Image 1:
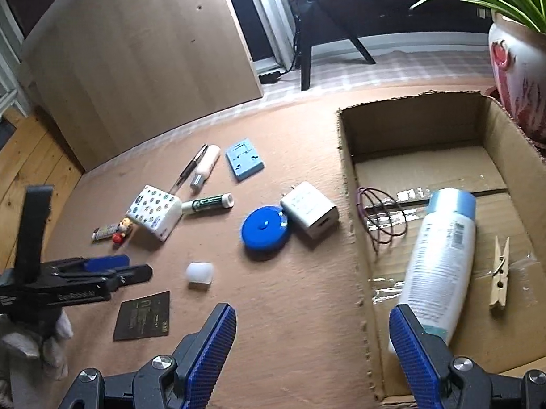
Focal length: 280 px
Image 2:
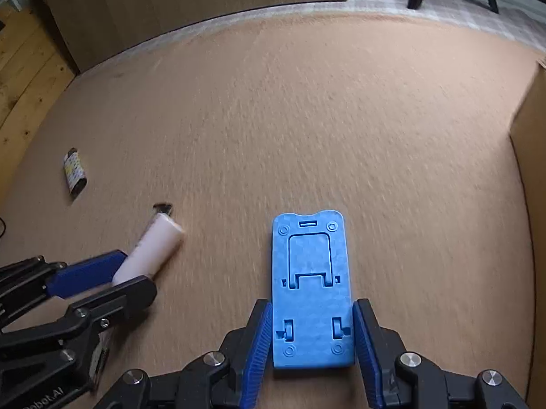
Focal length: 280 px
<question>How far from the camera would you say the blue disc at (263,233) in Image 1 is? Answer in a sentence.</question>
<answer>Along the camera's viewing axis, the blue disc at (263,233) in Image 1 is 26.3 centimetres out.</answer>
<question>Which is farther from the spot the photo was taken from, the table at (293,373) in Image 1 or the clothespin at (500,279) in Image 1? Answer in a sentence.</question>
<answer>In terms of distance to the camera, between the table at (293,373) in Image 1 and the clothespin at (500,279) in Image 1 the larger belongs to the table.</answer>
